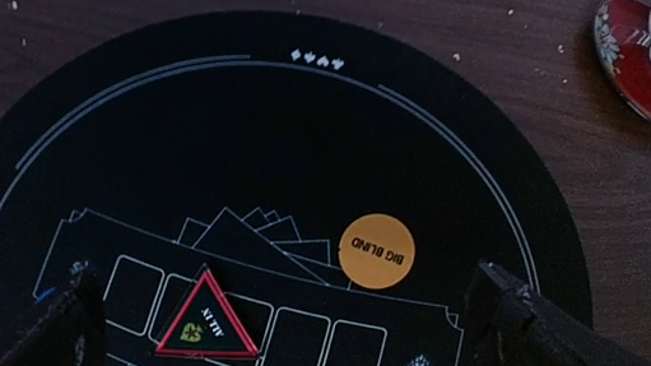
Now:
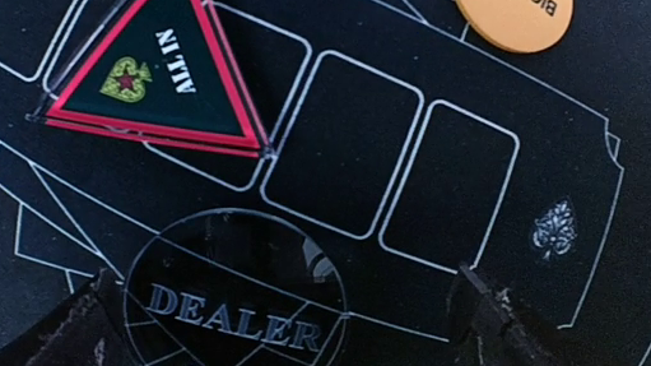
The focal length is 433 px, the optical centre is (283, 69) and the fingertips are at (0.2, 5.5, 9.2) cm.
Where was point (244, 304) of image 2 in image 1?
out of view
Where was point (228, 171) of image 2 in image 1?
[243, 365]
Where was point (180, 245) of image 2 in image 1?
out of view
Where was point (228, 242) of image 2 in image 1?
out of view
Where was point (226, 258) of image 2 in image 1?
out of view
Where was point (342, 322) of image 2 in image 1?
out of view
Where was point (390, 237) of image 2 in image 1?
out of view
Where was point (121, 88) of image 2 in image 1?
[189, 336]
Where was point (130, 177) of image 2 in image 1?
out of view
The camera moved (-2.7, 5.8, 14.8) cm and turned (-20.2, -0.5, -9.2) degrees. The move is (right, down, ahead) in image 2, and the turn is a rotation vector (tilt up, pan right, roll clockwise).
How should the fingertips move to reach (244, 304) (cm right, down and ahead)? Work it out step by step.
Same point in image 1: out of view, so can't triangulate
Estimated depth ≈ 10.6 cm
Right of the camera ≈ -1.1 cm
Down from the camera ≈ 6.4 cm
From the fingertips = (right, down, depth) − fingertips = (-1.1, 6.4, 10.6) − (0.2, 5.5, 9.2) = (-1.3, 0.9, 1.4) cm
Between the fingers? maybe
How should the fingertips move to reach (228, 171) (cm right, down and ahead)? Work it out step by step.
Same point in image 1: (243, 365)
Lens distortion: too large to triangulate
Estimated depth ≈ 11.3 cm
Right of the camera = (x − centre x) × depth ÷ focal length = (228 − 283) × 11.3 ÷ 433 = -1.4 cm
Down from the camera = (y − centre y) × depth ÷ focal length = (171 − 69) × 11.3 ÷ 433 = 2.7 cm
From the fingertips = (right, down, depth) − fingertips = (-1.4, 2.7, 11.3) − (0.2, 5.5, 9.2) = (-1.6, -2.8, 2.1) cm
Between the fingers? no
